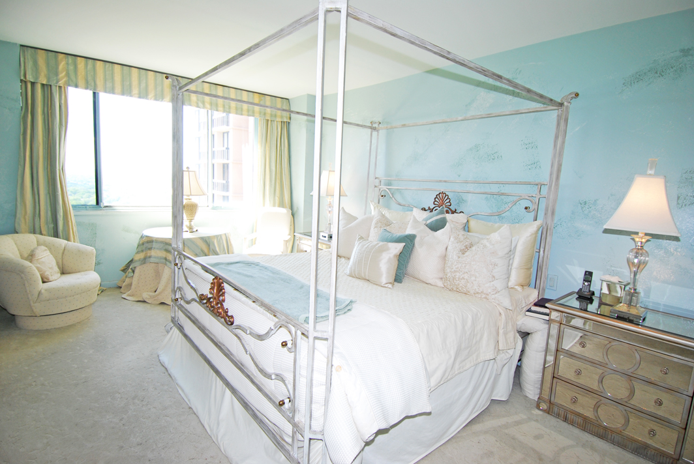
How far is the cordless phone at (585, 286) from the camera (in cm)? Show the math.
Opposite edges: (592, 271), (582, 298)
Real size across the view ≈ 20.9 cm
Size in pixels = √((592 − 582)² + (298 − 271)²) = 29 px
Focal length ≈ 350 px
Depth = focal length × real size ÷ size in pixels = 350 × 20.9 ÷ 29 = 252.2 cm
